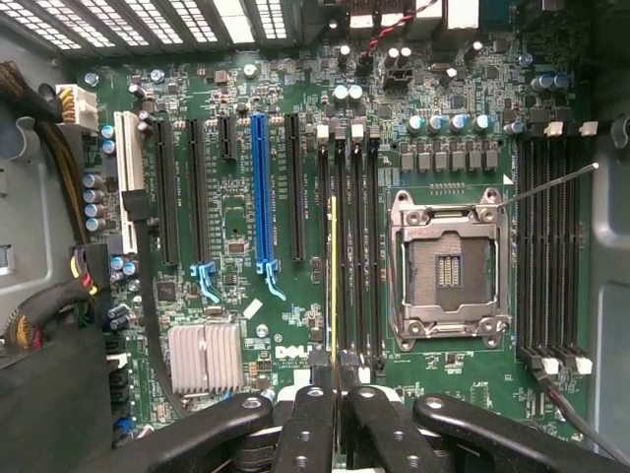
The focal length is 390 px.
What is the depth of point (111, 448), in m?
0.242
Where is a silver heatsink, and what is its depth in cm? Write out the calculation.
Position in the image: (207, 365)
Edges: (170, 361), (240, 355)
Size in pixels = √((240 − 170)² + (361 − 355)²) = 70 px
Actual size ≈ 4.4 cm
Distance = focal length × actual size / size in pixels = 390 × 4.4 / 70 = 24.5 cm
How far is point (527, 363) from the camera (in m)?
0.240
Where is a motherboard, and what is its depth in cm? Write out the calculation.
Position in the image: (329, 184)
Edges: (92, 238), (586, 225)
Size in pixels = √((586 − 92)² + (238 − 225)²) = 494 px
Actual size ≈ 31.6 cm
Distance = focal length × actual size / size in pixels = 390 × 31.6 / 494 = 24.9 cm
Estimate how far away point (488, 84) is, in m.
0.238
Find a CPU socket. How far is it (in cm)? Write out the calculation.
Position in the image: (449, 250)
Edges: (447, 204), (450, 336)
Size in pixels = √((450 − 447)² + (336 − 204)²) = 132 px
Actual size ≈ 8.4 cm
Distance = focal length × actual size / size in pixels = 390 × 8.4 / 132 = 24.8 cm
